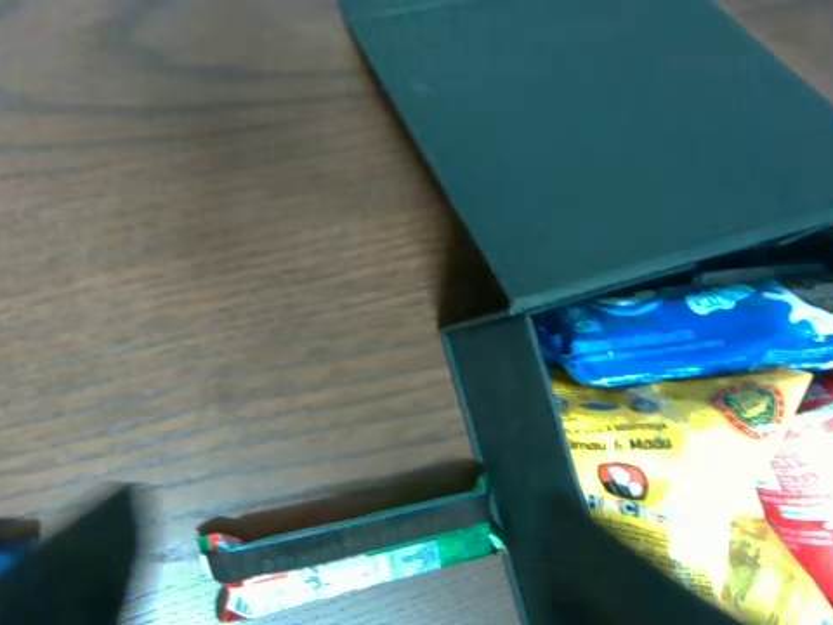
Sweeping your eyes left to right across the picture, which one do you see second, the yellow snack packet near column 674, row 441 or the blue foil snack packet near column 799, row 320?
1. the yellow snack packet 2. the blue foil snack packet
2.
If this photo were printed on clear film and viewed from the back, would the blue foil snack packet near column 799, row 320 be on the right or left of the yellow snack packet near column 674, row 441?
1. right 2. left
2.
Scanning the photo from top to bottom, do you reach the yellow snack packet near column 674, row 441 before the blue foil snack packet near column 799, row 320?
1. yes 2. no
2.
